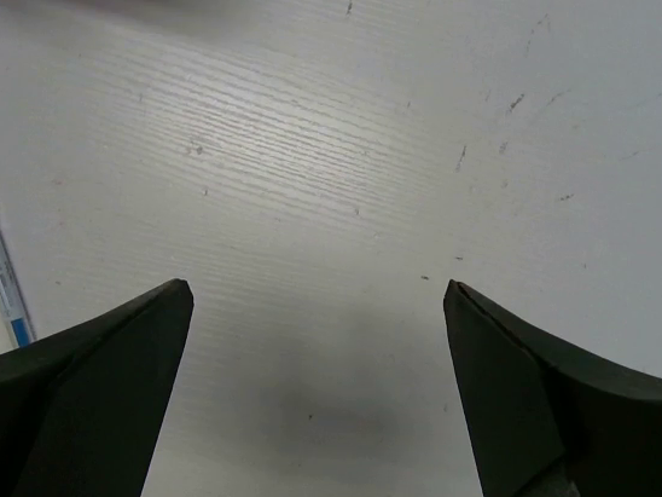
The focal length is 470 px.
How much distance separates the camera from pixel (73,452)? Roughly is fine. 9 cm
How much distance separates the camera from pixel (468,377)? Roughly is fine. 13 cm
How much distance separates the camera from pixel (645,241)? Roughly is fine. 27 cm
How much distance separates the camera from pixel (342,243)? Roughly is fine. 26 cm
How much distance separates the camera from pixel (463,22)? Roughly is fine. 26 cm
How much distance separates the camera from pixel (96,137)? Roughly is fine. 25 cm
